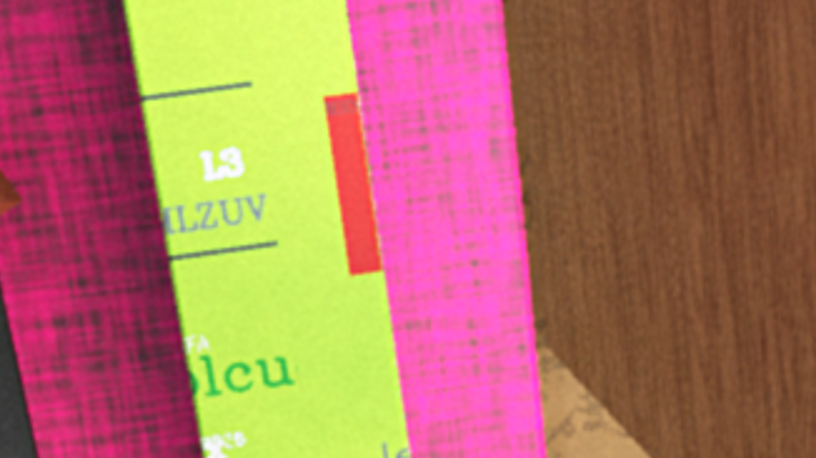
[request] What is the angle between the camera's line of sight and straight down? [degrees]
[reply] approximately 6°
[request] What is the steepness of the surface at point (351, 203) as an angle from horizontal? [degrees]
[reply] approximately 0°
